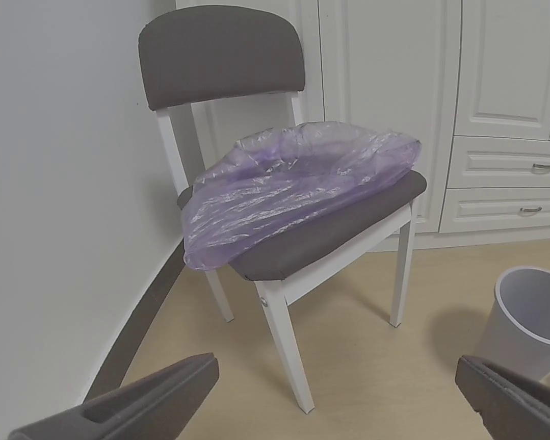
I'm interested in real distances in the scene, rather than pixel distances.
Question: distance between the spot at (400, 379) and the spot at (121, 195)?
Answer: 36 inches

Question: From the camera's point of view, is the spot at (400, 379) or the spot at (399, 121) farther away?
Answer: the spot at (399, 121)

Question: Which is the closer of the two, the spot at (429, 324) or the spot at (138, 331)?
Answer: the spot at (429, 324)

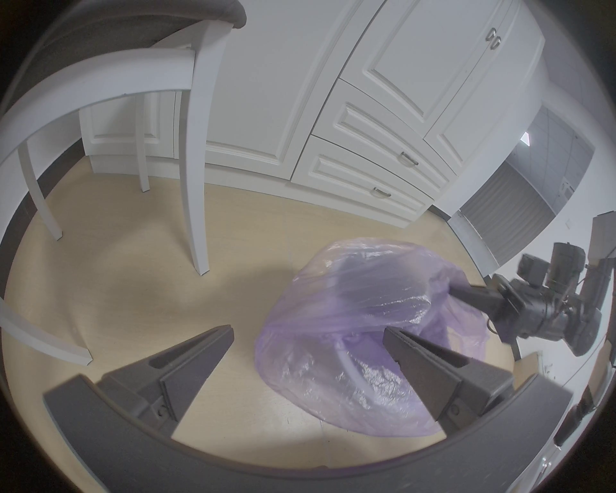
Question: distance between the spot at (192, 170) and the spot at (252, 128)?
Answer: 14 inches

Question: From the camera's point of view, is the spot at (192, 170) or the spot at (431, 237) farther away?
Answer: the spot at (431, 237)

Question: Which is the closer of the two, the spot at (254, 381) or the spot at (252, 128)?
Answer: the spot at (254, 381)

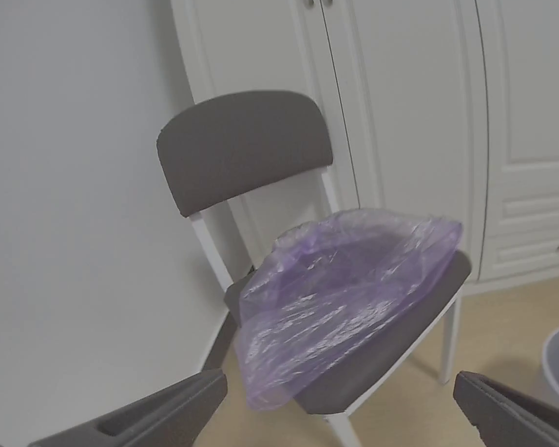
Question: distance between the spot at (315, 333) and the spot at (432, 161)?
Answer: 23 inches

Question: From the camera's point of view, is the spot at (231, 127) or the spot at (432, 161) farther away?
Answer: the spot at (432, 161)

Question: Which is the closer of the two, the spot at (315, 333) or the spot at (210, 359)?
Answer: the spot at (315, 333)

